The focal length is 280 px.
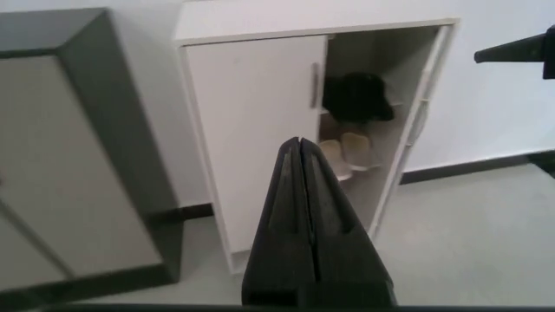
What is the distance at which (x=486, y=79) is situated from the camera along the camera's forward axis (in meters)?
0.864

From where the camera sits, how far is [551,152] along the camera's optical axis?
45.12 inches

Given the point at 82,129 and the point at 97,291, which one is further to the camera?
the point at 97,291

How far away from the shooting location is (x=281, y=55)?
0.447 metres

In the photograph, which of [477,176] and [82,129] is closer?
[82,129]

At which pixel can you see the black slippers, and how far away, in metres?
[358,95], 0.607 metres

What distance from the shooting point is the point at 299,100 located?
0.505 meters

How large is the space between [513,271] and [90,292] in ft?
4.130

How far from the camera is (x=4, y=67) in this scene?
1.276 feet

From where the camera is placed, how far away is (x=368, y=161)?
2.339 ft

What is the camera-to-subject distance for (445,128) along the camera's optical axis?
3.197ft

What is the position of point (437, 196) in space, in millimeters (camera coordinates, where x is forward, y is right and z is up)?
(1042, 595, -133)

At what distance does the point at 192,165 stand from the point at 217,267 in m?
0.322

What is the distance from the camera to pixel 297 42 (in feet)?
1.443

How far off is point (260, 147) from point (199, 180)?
1.401 ft

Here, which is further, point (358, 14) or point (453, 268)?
point (453, 268)

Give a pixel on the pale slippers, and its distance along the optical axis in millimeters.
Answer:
(347, 155), 731 millimeters

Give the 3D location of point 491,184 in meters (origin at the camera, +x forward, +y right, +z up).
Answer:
(1.080, 0.827, -0.092)

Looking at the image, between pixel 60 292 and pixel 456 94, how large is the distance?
4.274ft
